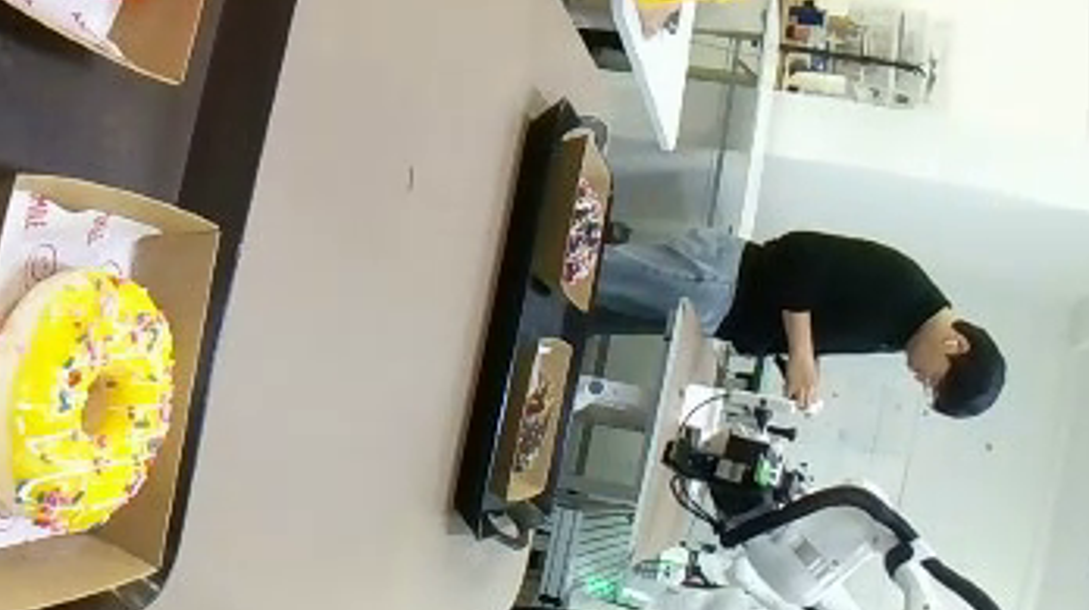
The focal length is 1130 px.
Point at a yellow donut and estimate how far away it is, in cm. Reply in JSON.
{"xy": [79, 364], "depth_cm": 37.7}
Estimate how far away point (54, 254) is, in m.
0.39
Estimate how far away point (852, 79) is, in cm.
447.2
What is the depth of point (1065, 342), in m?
4.41
